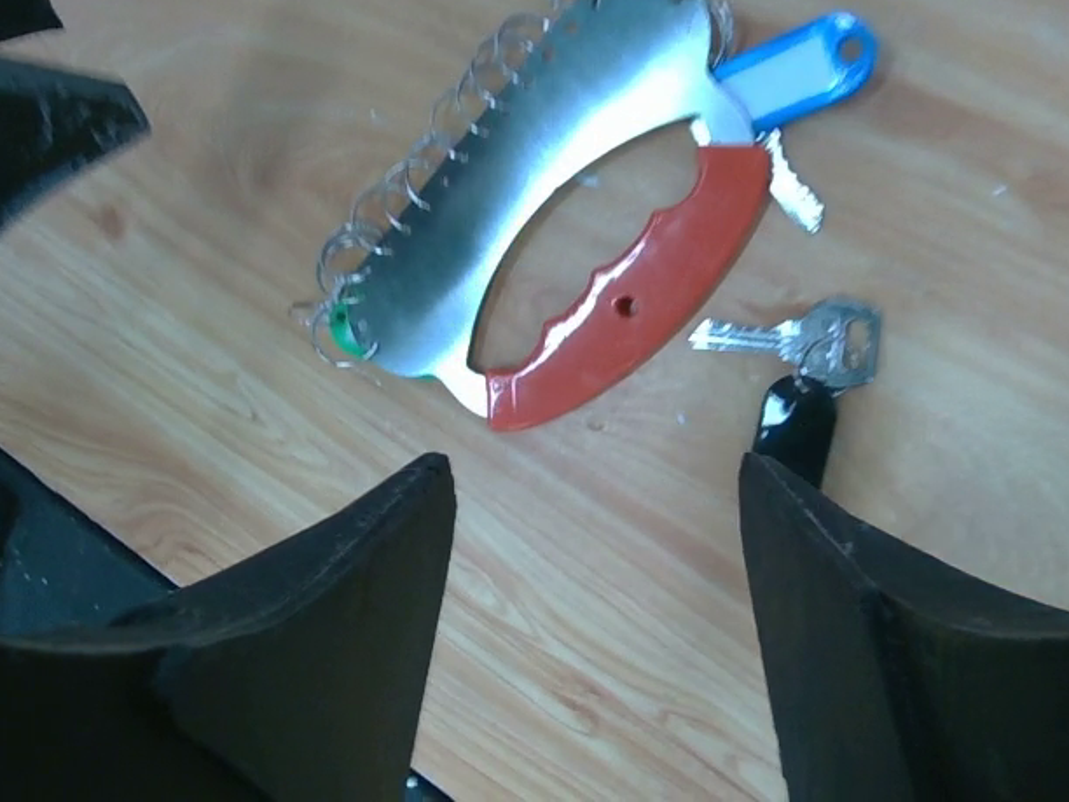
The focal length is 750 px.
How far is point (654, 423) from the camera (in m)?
0.231
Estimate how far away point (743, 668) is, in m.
0.227
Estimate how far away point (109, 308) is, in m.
0.295
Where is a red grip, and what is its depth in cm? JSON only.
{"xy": [652, 287], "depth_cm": 22.5}
